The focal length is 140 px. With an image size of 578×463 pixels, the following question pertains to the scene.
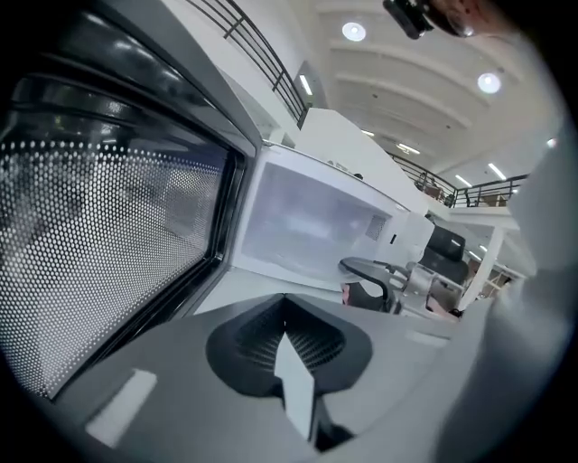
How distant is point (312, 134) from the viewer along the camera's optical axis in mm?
2596

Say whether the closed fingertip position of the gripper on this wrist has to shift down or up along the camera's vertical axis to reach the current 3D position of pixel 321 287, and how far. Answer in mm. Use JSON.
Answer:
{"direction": "down", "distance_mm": 77}

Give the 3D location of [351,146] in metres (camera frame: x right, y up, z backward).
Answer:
(1.378, 1.704, -2.384)

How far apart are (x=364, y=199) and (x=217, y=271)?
27.7 cm

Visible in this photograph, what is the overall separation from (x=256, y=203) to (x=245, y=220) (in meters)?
0.038

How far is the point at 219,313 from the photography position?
7.0cm

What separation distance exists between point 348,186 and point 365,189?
3.6 centimetres

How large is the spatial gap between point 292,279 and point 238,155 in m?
0.246

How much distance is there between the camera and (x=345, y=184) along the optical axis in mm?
218

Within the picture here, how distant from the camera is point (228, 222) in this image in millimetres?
189

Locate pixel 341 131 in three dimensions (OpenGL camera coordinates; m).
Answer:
(1.220, 2.099, -2.416)

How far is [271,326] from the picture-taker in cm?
8.5

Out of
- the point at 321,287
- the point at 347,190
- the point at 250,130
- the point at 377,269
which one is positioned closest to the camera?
the point at 250,130

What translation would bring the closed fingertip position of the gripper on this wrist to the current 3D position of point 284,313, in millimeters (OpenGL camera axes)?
(-8, -12, 13)

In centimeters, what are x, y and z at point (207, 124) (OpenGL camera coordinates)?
(-5.0, 6.9, -6.9)

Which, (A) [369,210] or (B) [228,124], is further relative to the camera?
(A) [369,210]

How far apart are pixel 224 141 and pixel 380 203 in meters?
0.274

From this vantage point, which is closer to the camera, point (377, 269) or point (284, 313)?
point (284, 313)

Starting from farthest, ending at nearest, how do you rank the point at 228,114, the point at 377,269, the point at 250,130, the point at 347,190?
the point at 347,190 > the point at 377,269 > the point at 250,130 > the point at 228,114

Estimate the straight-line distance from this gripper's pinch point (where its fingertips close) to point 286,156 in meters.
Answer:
0.191

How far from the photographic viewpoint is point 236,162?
0.152 meters

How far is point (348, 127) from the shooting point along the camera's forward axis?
2.383m

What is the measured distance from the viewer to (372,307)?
0.155 m

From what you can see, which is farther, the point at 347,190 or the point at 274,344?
the point at 347,190

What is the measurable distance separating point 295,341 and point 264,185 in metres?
0.218

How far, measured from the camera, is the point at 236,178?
0.542 ft

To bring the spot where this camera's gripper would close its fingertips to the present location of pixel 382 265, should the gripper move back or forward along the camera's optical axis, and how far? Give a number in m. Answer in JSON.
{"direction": "forward", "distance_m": 0.064}
